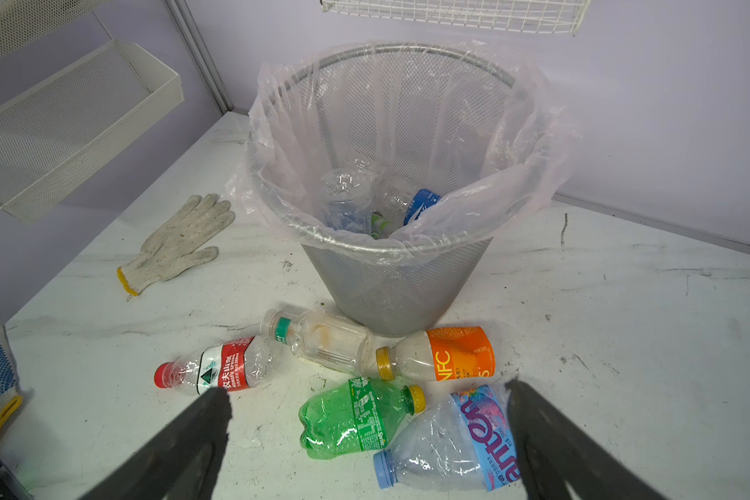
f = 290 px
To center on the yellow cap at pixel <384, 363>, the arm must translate right.
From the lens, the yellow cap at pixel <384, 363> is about 37.9 centimetres away.
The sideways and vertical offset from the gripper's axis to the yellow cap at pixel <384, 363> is 3.0 centimetres right and 22.6 centimetres down.
